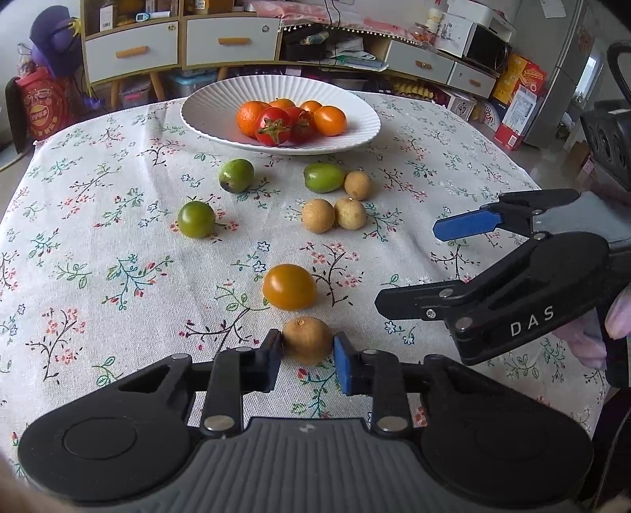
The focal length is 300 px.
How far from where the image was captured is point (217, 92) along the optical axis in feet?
0.955

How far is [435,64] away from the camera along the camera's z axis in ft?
3.831

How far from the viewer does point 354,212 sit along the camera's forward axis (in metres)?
0.215

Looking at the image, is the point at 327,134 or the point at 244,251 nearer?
the point at 244,251

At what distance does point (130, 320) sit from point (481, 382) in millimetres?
182

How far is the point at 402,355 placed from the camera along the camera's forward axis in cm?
17.2

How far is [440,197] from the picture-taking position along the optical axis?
0.290 m

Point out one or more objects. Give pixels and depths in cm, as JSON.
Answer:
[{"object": "brown longan", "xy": [308, 339], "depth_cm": 14.3}, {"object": "white ribbed plate", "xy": [221, 99], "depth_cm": 29.0}, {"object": "tablecloth", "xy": [98, 256], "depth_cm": 17.9}, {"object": "green fruit", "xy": [323, 177], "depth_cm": 23.7}, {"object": "yellow tomato", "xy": [290, 287], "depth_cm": 16.6}]

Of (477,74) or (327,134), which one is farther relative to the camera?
(477,74)

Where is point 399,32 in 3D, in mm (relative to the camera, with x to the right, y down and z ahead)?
(442, -1137, 1008)

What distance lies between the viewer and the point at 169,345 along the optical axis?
15.2 cm

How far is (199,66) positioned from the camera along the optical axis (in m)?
0.869

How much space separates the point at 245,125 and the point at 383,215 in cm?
15.8

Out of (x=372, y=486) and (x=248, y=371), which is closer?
(x=372, y=486)

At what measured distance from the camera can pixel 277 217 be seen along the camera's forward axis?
8.95 inches

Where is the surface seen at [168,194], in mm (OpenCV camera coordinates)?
(-118, -65, 225)

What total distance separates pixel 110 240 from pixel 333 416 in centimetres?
19.9

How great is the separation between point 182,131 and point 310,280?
25.2 cm
